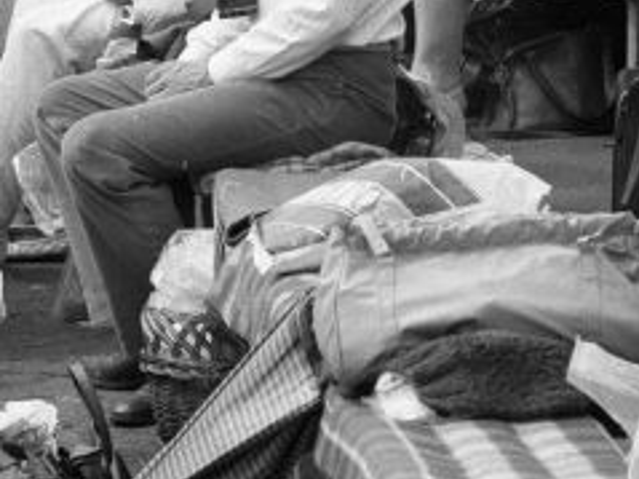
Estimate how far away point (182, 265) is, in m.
10.00
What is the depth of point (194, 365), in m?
9.82
